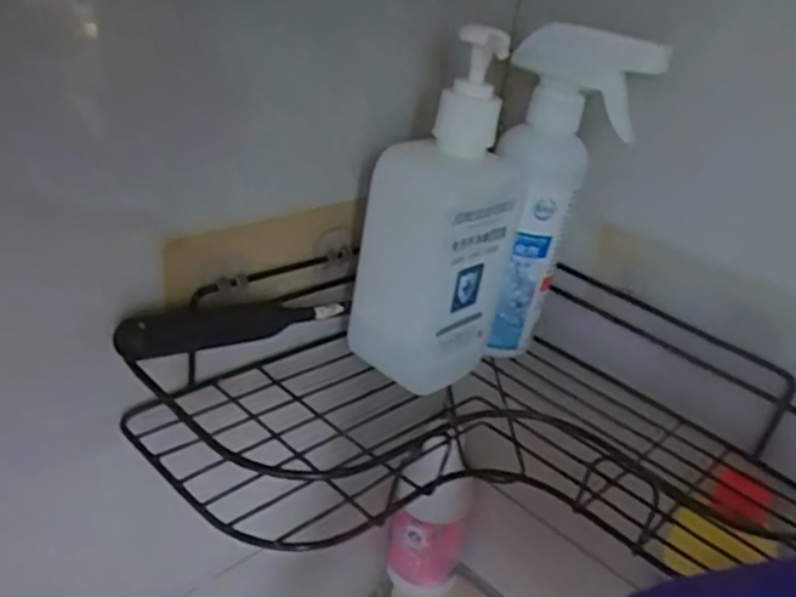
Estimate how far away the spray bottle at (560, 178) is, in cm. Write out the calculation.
Endpoints: (631, 36), (487, 352)
True span ~ 20.9 cm
Span in the image = sqrt((631 - 487)**2 + (352 - 36)**2) = 347 px
Focal length ~ 690 px
Depth = focal length * true span / span in the image = 690 * 20.9 / 347 = 41.6 cm
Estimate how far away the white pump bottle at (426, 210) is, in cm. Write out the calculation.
Endpoints: (492, 27), (399, 385)
True span ~ 20.8 cm
Span in the image = sqrt((492 - 399)**2 + (385 - 27)**2) = 370 px
Depth = focal length * true span / span in the image = 690 * 20.8 / 370 = 38.8 cm
